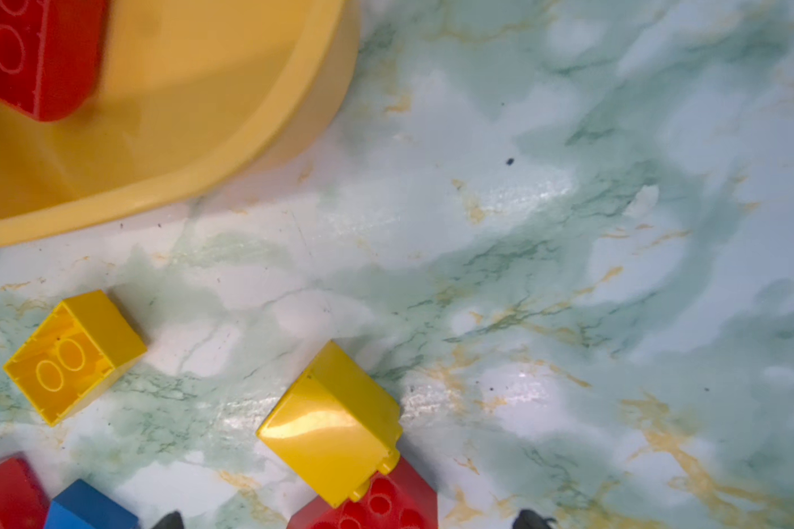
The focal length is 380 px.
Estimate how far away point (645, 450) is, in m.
0.14
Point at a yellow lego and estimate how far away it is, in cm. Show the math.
Pixel: (332, 423)
Edges: (291, 385), (386, 474)
Size in the image = √((386 - 291)² + (474 - 385)²) = 130 px
Actual size ≈ 4.3 cm
Distance = focal length · actual size / size in the image = 380 · 4.3 / 130 = 12.6 cm
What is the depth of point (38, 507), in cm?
20.4
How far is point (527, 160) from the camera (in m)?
0.12
